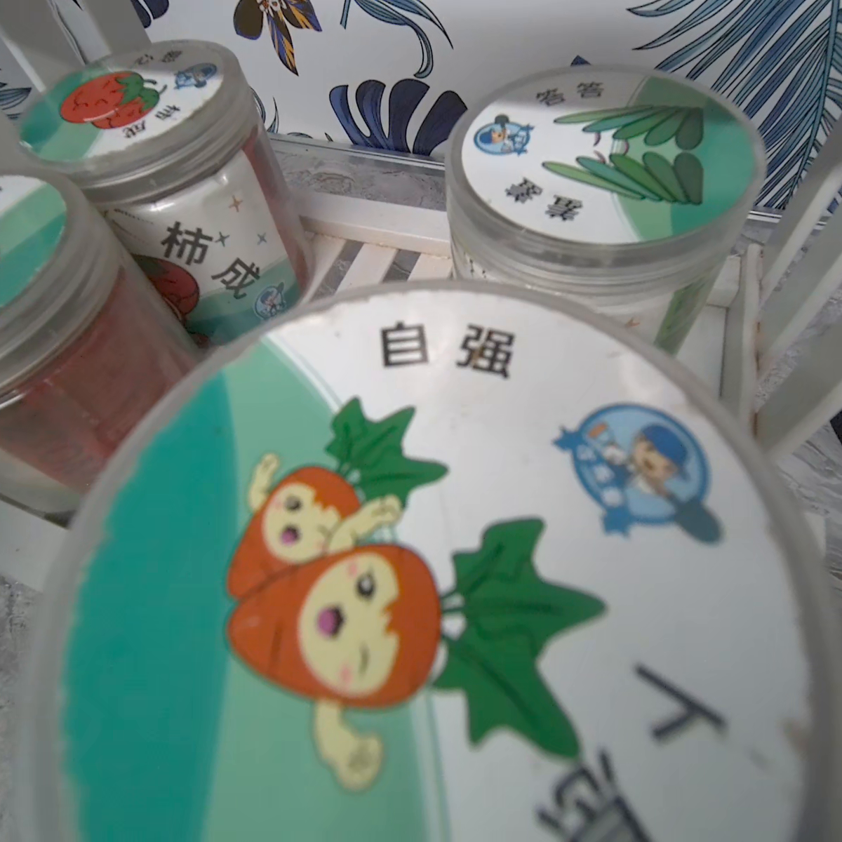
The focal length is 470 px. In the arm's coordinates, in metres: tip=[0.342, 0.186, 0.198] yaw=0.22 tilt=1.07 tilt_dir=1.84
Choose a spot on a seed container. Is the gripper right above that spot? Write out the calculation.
Seed container: at (443, 583)
Where the gripper would land: (442, 680)
Error right in the picture ≈ 0.003 m
Error up in the picture ≈ 0.006 m
Picture right, in the arm's axes = (cos(yaw), sin(yaw)) = (cos(0.22), sin(0.22)) = (0.976, 0.218)
Picture up, in the arm's axes = (-sin(yaw), cos(yaw)) = (-0.218, 0.976)
Move = error right × picture right + error up × picture up = 0.003 × (0.976, 0.218) + 0.006 × (-0.218, 0.976) = (0.002, 0.007) m
New position = tip + move = (0.342, 0.186) + (0.002, 0.007) = (0.344, 0.193) m
Distance to move = √(0.002² + 0.007²) = 0.007 m
Lined up (within 0.02 m)? 0.007 < 0.02, so yes
